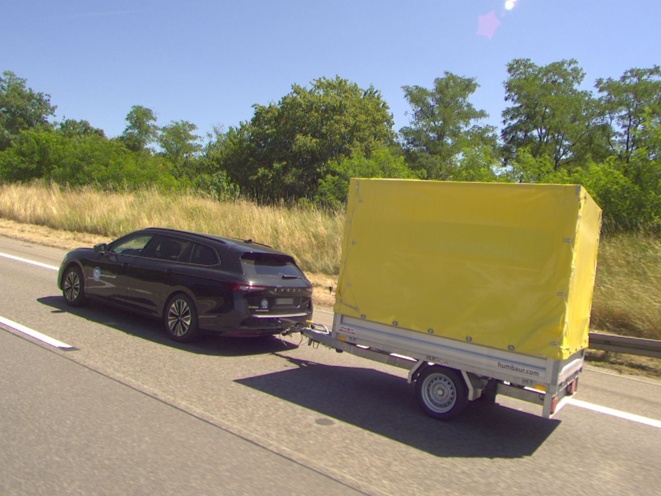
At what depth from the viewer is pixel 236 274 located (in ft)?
20.5

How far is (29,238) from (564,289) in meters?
25.2

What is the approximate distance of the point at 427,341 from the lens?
15.4 ft

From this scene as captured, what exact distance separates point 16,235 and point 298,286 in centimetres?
2381

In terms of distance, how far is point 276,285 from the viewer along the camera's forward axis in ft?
18.9

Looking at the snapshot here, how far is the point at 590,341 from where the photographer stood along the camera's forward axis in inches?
153

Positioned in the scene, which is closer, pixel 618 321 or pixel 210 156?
pixel 618 321

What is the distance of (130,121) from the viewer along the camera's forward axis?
4394 cm

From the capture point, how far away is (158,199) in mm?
24390

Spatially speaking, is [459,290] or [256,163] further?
[256,163]

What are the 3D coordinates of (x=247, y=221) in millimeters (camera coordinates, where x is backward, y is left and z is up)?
(-19786, 3297, 1030)

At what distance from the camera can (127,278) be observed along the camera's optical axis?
7465 mm

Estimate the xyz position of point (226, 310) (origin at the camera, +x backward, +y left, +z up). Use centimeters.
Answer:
(-614, 129, -75)

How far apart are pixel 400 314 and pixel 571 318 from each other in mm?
1564

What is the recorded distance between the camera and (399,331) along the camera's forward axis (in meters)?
4.82

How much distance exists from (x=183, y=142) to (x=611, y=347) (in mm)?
39719

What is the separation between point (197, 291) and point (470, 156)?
13775mm

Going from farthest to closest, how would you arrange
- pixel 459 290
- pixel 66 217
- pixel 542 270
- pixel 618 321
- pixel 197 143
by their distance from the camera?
pixel 197 143, pixel 66 217, pixel 459 290, pixel 542 270, pixel 618 321

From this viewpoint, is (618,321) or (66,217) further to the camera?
(66,217)

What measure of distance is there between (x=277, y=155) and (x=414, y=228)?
2369 cm

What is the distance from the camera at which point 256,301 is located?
19.2 feet

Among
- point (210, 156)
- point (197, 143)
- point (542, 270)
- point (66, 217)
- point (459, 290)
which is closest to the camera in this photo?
point (542, 270)

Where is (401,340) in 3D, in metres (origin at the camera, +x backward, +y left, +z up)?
(-4.83, -0.71, -0.88)
